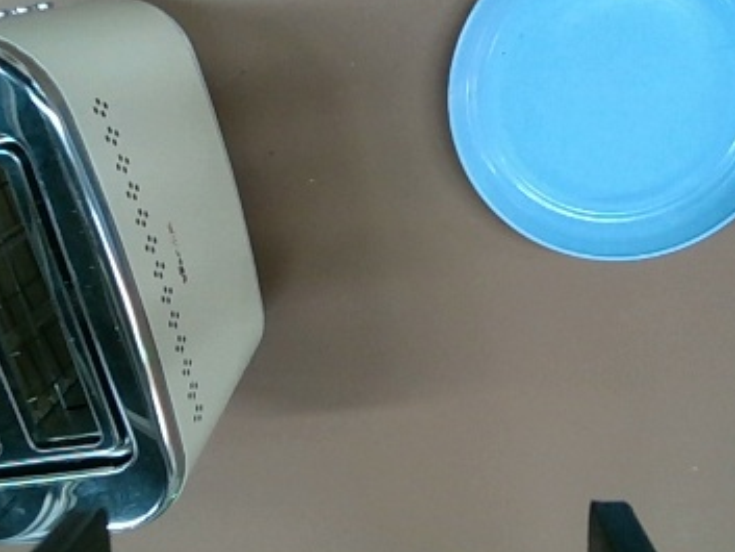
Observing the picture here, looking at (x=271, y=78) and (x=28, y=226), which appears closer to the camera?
(x=28, y=226)

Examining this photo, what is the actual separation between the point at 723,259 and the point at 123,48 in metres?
0.376

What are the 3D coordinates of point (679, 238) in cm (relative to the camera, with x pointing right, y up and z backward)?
(19.0, 2.3, -48.1)

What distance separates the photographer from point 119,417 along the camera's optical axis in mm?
388

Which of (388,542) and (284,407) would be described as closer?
(284,407)

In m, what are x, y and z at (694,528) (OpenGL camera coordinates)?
(0.238, -0.183, -0.588)

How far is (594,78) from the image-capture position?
458 mm

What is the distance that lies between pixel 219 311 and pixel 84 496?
0.375ft

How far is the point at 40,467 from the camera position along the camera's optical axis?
40.3 cm

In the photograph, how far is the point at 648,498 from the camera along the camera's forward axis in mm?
582

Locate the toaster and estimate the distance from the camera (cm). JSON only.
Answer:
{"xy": [161, 232], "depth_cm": 39.4}

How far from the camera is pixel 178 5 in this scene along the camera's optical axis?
48.0 cm

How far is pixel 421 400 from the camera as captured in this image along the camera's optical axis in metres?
0.571

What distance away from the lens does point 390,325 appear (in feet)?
1.804

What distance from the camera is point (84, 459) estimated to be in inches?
15.68

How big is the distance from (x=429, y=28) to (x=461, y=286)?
16.8 centimetres

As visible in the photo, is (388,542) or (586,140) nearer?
(586,140)

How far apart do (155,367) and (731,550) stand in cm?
45.2
